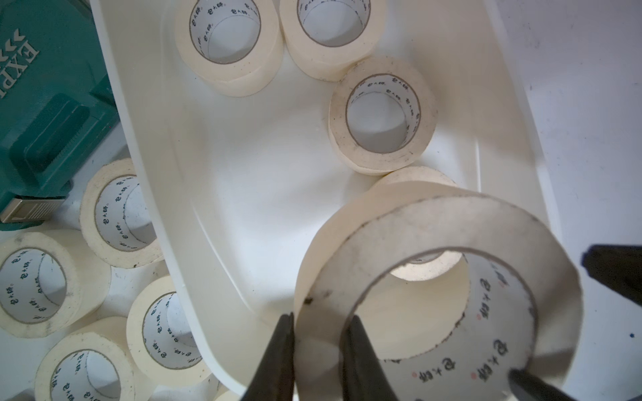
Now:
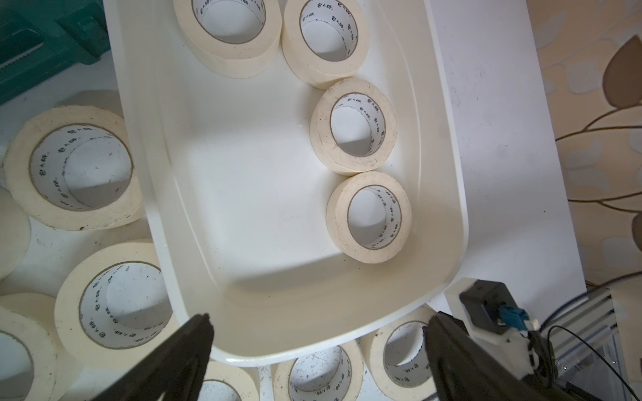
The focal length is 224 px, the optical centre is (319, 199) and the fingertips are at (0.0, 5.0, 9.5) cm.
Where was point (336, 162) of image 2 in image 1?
[359, 165]
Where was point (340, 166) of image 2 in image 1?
[365, 169]
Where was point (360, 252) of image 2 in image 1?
[403, 268]
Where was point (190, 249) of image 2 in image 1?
[217, 279]
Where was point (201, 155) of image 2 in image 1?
[223, 182]
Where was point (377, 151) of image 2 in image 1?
[411, 141]
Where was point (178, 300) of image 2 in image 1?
[200, 338]
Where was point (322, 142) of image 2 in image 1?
[339, 145]
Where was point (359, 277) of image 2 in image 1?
[406, 293]
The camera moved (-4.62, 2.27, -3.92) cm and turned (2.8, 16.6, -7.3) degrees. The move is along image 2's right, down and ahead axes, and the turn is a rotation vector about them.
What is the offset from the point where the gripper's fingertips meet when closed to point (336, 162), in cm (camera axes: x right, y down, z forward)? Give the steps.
Match in image 1: (359, 165)
Lens distortion: small
Corrected for the turn = (359, 165) rotated by (-2.8, -16.6, 7.3) degrees = (297, 178)
Disparity in x = 297 − 336 = -39 px
Pixels from centre = 297 − 319 = -22 px
Depth = (focal length × move right − pixels from centre × move ahead) ÷ disparity = (224 × (-4.62) − (-22) × (-3.92)) ÷ (-39) = (-1034.88 − 86.24) ÷ (-39) = -1121.12 ÷ (-39) = 28.7 cm
Right of the camera ≈ 2.1 cm
Down from the camera ≈ -4.4 cm
Offset = (right, down, depth) − fingertips = (2.1, -4.4, 28.7) − (0.0, 5.0, 9.5) = (2.1, -9.4, 19.2) cm
Would closing now pinch that exact spot? no
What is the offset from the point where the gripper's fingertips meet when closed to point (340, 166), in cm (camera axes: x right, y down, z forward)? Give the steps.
Match in image 1: (365, 169)
Lens distortion: small
Corrected for the turn = (365, 169) rotated by (-2.8, -16.6, 7.3) degrees = (302, 182)
Disparity in x = 302 − 340 = -38 px
Pixels from centre = 302 − 319 = -17 px
Depth = (focal length × move right − pixels from centre × move ahead) ÷ disparity = (224 × (-4.62) − (-17) × (-3.92)) ÷ (-38) = (-1034.88 − 66.64) ÷ (-38) = -1101.52 ÷ (-38) = 29.0 cm
Right of the camera ≈ 2.7 cm
Down from the camera ≈ -4.0 cm
Offset = (right, down, depth) − fingertips = (2.7, -4.0, 29.0) − (0.0, 5.0, 9.5) = (2.7, -9.0, 19.5) cm
Would closing now pinch that exact spot? no
